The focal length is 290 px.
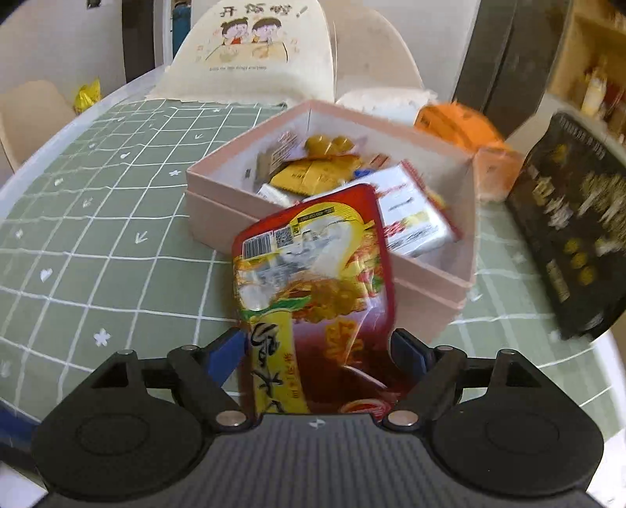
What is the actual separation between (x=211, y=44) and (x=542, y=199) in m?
0.595

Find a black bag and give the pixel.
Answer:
(575,226)

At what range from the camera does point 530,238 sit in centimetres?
26.9

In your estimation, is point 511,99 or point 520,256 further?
point 511,99

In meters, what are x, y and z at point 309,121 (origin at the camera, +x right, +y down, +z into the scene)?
(-0.009, -0.161, 0.302)

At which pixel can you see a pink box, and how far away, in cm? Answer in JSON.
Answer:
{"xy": [211, 211], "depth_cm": 18.9}

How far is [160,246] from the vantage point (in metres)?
0.216

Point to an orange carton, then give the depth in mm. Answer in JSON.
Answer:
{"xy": [450, 125], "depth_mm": 315}

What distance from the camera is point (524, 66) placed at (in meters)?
0.913

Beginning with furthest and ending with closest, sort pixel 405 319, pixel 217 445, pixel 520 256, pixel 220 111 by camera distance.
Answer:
pixel 220 111
pixel 520 256
pixel 405 319
pixel 217 445

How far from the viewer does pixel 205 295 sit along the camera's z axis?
19.3cm

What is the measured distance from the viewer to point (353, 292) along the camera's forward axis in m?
0.117

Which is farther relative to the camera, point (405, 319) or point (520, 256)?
point (520, 256)

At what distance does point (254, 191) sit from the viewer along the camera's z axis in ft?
0.861

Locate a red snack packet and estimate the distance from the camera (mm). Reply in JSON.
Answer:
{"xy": [313, 281], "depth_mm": 124}

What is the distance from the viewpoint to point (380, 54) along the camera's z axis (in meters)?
0.560

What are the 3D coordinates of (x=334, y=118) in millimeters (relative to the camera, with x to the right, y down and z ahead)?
(19, -160, 293)

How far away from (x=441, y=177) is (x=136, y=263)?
30.8cm

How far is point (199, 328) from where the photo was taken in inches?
6.93

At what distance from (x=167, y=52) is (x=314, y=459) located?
13.828 feet

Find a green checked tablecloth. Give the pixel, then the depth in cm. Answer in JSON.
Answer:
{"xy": [98, 234], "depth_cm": 21.6}

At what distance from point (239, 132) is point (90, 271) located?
0.265 m
